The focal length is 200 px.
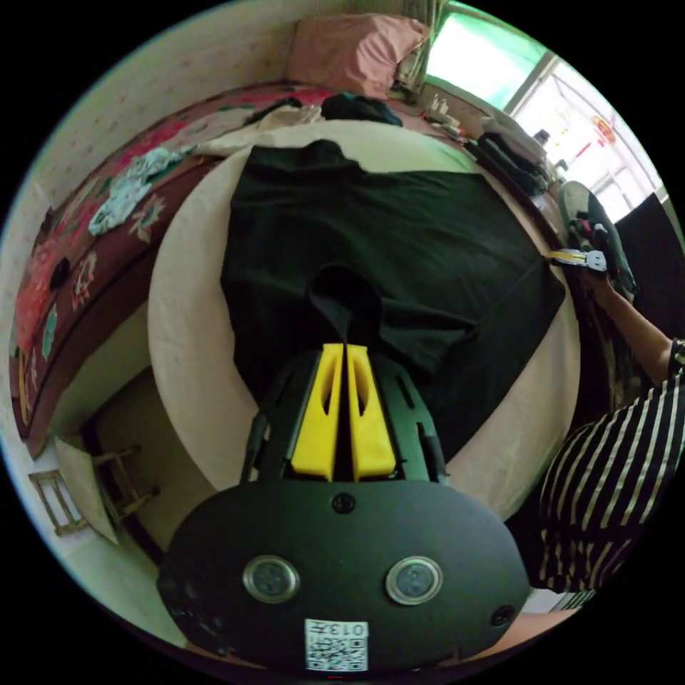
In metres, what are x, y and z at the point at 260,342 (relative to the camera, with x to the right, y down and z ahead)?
(-0.086, -0.004, 0.195)

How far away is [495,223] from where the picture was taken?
0.336 meters

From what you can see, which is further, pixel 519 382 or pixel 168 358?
pixel 519 382

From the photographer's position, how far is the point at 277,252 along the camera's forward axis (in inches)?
8.97

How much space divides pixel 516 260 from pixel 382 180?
33.0 centimetres

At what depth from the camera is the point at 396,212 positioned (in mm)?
283

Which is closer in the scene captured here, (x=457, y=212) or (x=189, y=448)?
(x=189, y=448)

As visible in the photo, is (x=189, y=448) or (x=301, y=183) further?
(x=301, y=183)

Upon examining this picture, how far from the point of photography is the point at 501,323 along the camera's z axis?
27.1cm

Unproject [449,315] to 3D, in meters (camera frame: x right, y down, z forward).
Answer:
(0.138, -0.042, 0.242)

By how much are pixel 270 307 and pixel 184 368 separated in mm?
130

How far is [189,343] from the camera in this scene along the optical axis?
0.645 feet

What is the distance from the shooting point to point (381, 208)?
279mm

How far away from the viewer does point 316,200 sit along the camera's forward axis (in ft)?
0.844

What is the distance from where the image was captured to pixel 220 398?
7.55 inches

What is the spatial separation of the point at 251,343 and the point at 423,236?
0.297 meters

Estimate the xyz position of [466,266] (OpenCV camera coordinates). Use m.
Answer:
(0.203, -0.135, 0.283)

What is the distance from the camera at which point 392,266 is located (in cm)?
25.4

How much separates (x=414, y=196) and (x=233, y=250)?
0.329m

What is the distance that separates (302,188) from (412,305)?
254 mm

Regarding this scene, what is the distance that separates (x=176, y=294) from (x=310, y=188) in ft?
0.849
